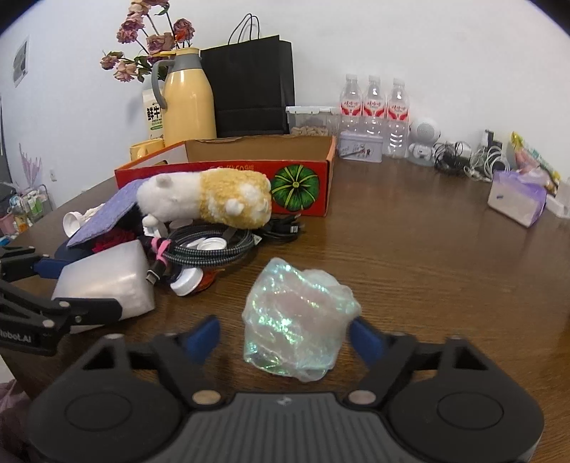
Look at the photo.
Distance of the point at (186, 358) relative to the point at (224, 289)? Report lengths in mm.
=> Roughly 147 millimeters
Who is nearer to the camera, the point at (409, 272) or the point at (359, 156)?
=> The point at (409, 272)
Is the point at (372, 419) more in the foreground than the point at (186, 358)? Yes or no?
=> Yes
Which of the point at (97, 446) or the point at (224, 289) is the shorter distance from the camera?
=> The point at (97, 446)
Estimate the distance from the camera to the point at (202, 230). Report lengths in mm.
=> Roughly 260 millimeters
